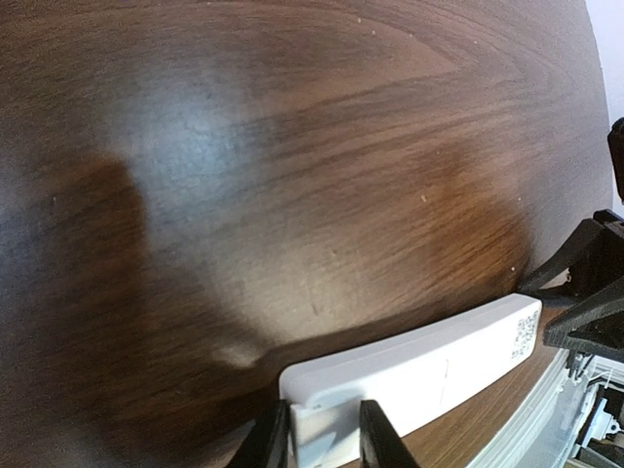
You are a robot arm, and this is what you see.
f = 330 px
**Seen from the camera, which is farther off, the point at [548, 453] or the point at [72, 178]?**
point at [548, 453]

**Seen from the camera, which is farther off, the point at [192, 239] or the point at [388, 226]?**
point at [388, 226]

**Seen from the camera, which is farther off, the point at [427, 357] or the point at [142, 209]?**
point at [427, 357]

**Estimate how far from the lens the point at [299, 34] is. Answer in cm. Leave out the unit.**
9

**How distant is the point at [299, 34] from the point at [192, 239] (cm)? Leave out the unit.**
7

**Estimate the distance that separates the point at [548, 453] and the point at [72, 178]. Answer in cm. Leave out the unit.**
73

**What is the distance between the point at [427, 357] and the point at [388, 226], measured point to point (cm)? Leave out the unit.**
5

